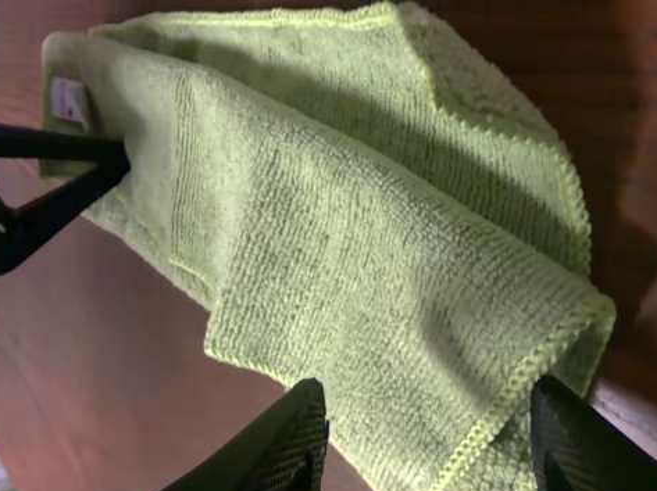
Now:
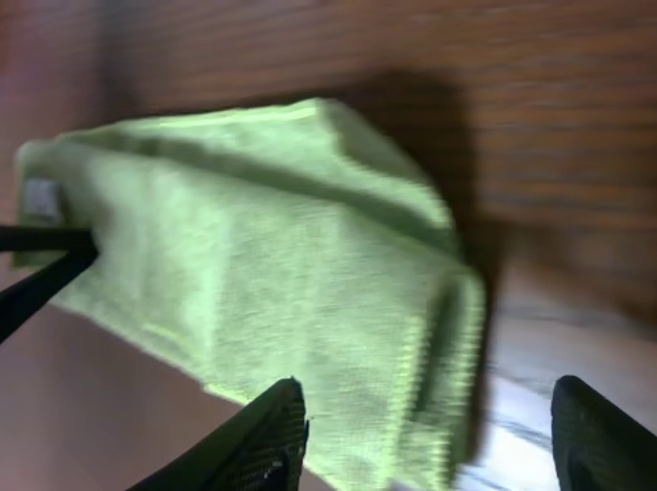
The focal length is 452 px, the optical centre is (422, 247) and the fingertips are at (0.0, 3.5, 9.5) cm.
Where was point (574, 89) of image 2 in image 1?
out of view
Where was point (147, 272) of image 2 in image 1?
[178, 200]
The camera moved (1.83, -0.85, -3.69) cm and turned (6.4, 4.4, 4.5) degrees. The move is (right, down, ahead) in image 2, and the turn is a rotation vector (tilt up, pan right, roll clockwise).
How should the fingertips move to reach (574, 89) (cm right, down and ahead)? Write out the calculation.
Same point in image 1: out of view, so can't triangulate
Depth by eye ≈ 11.6 cm
Right of the camera = (x - centre x) * depth / focal length = (574 - 422) * 11.6 / 452 = 3.9 cm
Down from the camera = (y - centre y) * depth / focal length = (89 - 247) * 11.6 / 452 = -4.1 cm
Offset = (right, down, depth) - fingertips = (3.9, -4.1, 11.6) - (0.0, 3.5, 9.5) = (3.9, -7.6, 2.1) cm
Between the fingers? no
